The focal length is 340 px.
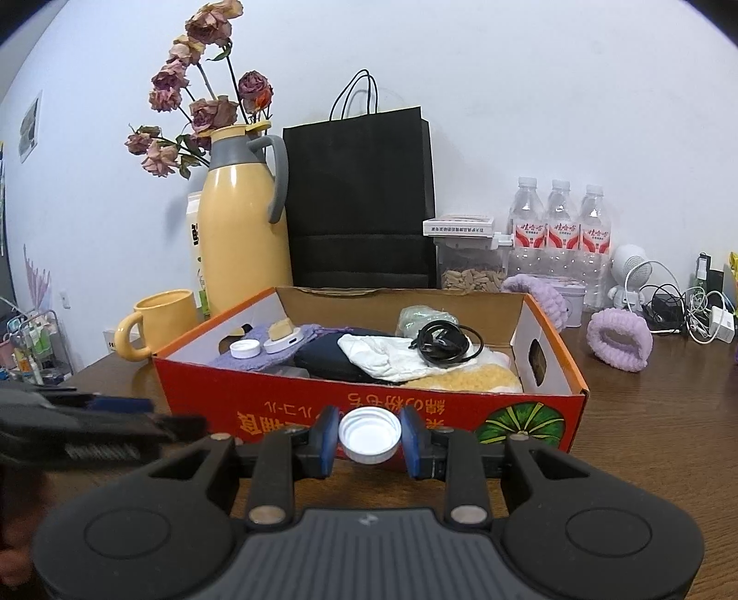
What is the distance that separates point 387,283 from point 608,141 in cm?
49.1

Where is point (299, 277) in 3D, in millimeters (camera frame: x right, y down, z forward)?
(-124, -97, 592)

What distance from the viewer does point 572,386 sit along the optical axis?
0.19m

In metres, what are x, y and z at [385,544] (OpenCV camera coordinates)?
(0.003, 0.035, 0.048)

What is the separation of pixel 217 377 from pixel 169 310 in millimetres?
240

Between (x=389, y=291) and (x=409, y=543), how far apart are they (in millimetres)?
369

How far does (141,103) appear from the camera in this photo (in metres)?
0.66

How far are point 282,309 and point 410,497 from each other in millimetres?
320

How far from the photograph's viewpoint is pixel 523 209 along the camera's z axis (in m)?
0.51

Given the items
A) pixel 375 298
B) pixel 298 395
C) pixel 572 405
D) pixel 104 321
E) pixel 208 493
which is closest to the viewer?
pixel 208 493

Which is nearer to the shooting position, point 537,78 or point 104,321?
point 537,78

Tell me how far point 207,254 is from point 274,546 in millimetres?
481

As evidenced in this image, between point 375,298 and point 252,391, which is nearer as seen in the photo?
point 252,391

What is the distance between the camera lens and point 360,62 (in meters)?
0.51

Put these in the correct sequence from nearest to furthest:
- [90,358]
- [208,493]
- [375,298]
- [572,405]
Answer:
1. [208,493]
2. [572,405]
3. [375,298]
4. [90,358]

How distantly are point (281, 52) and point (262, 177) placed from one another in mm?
390

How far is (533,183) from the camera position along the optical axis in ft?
1.58

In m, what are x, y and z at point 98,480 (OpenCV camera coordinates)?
(-0.221, 0.120, 0.195)

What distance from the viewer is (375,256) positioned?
1.745ft

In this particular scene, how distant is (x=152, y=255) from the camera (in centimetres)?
83.0

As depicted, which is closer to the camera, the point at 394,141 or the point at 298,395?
the point at 298,395

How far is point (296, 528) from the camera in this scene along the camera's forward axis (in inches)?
2.04

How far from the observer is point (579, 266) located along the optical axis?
19.46 inches
